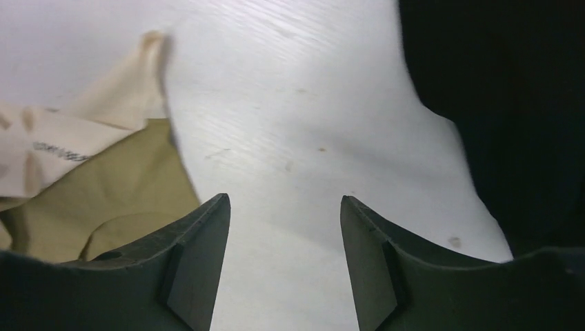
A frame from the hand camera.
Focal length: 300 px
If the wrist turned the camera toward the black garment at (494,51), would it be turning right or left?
right

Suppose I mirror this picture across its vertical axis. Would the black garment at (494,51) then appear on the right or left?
left

